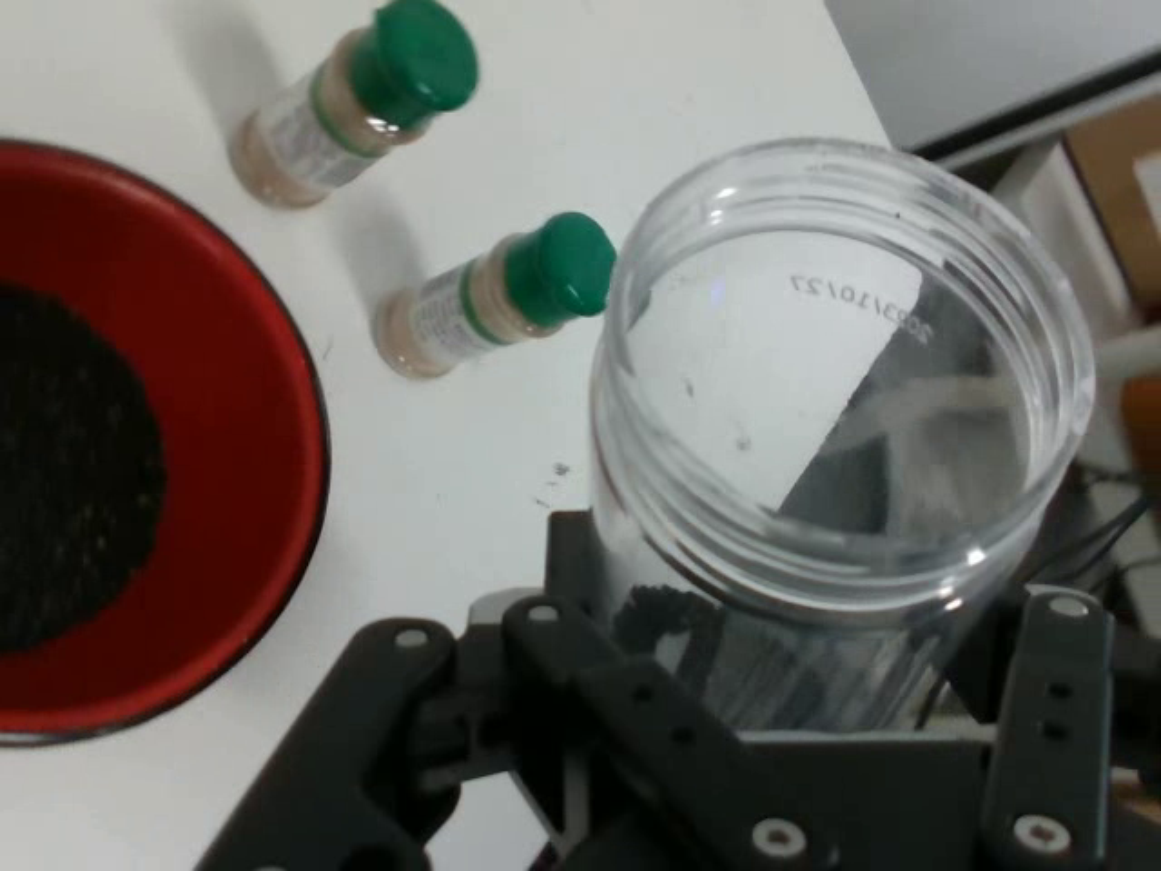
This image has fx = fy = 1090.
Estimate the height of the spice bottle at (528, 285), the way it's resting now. Its top is 10.2 centimetres up.
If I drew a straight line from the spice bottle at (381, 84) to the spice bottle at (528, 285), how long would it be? About 7.7 centimetres.
